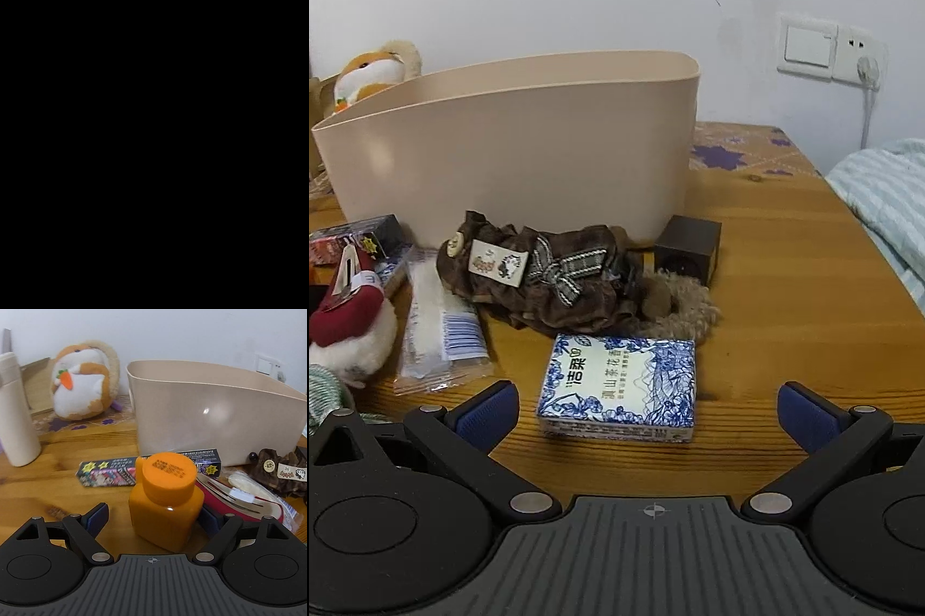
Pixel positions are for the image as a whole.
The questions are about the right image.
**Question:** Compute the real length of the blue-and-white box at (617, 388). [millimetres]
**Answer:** 65 millimeters

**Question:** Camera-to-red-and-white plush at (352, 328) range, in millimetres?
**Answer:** 158 millimeters

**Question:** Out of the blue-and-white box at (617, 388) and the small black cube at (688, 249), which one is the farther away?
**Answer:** The small black cube

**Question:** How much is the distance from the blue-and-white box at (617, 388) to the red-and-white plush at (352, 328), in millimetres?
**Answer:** 136 millimeters

